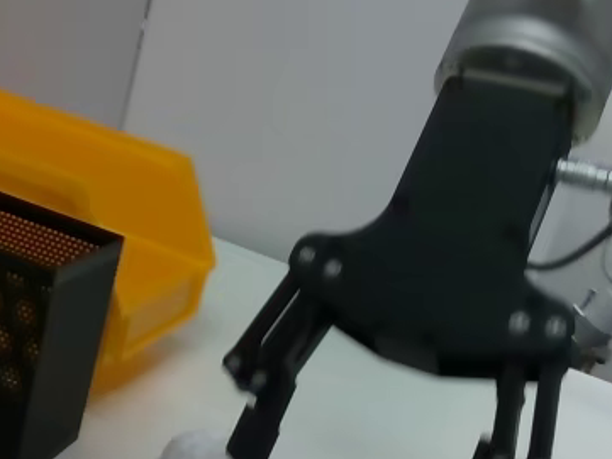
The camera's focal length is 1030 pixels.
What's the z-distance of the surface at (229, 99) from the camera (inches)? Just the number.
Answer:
37.4
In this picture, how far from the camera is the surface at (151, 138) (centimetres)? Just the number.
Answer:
97.3
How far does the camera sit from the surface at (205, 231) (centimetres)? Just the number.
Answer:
65.4
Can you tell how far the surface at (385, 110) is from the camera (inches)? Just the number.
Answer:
36.2
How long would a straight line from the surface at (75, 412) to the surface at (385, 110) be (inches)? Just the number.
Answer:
19.5
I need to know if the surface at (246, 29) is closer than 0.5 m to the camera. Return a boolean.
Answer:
false
